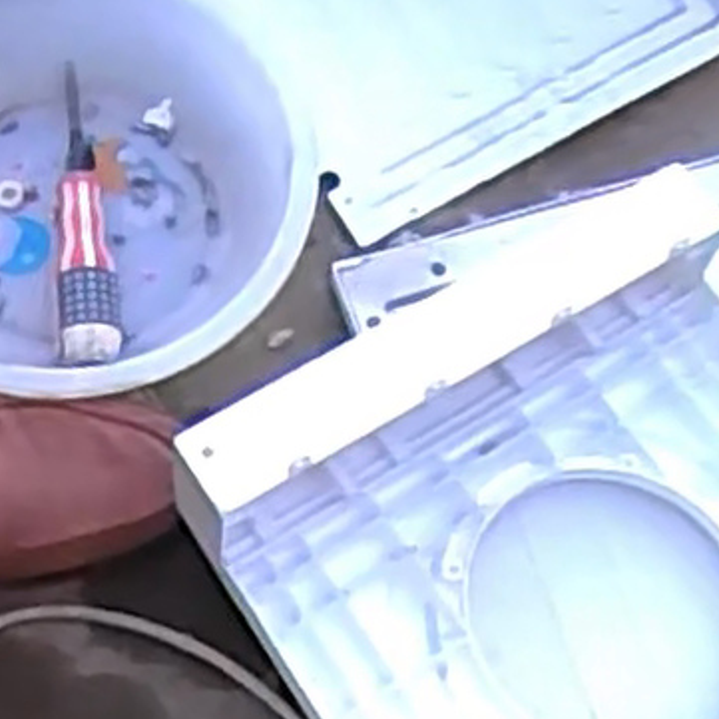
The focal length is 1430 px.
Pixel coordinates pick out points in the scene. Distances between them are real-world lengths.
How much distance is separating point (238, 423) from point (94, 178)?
23.0 centimetres

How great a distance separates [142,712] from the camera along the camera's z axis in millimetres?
704

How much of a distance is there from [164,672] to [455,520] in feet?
0.534

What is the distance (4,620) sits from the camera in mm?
719

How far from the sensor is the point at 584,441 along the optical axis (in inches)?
29.44

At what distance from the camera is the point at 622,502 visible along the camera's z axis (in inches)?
28.62

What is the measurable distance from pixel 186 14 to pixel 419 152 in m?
0.156

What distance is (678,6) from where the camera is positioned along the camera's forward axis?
0.846 metres

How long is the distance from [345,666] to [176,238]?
0.895 feet

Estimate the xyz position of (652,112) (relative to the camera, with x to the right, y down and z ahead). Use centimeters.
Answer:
(17.0, -14.4, 83.5)

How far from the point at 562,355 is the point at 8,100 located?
0.352 m

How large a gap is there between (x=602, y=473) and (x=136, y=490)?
0.232 metres

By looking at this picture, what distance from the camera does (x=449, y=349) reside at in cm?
66.0

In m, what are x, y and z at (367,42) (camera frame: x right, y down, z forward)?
(0.004, -0.192, 0.862)

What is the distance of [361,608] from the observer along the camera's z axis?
2.245 ft

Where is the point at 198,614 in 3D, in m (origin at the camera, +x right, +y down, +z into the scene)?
(-0.081, 0.128, 0.723)

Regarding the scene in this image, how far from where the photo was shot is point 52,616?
0.724m

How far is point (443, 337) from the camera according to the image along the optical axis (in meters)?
0.666
